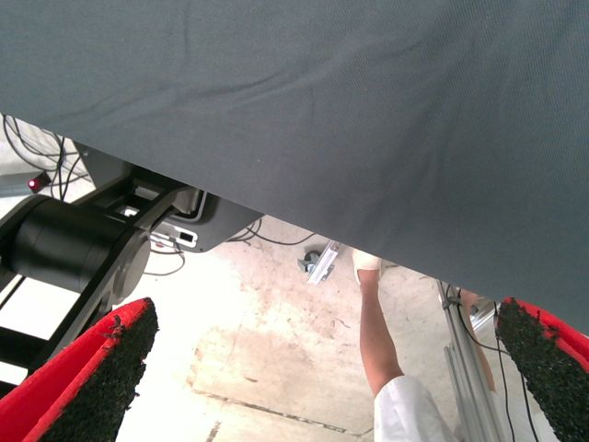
What's the length of the vector from the surface at [356, 32] to the surface at [198, 110]?
100mm
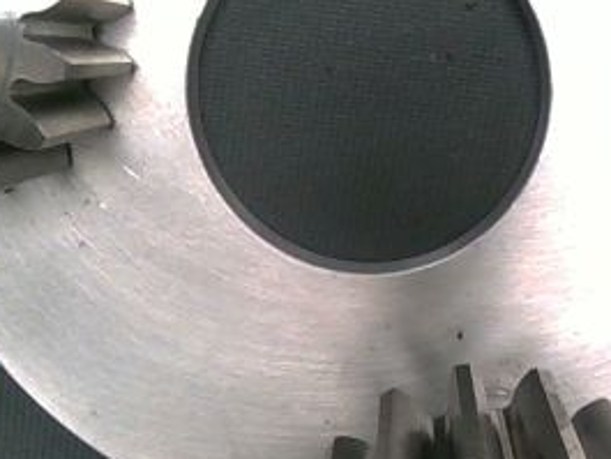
What's the length of the vector from the surface at [148, 151] to the surface at [432, 157]?
41mm
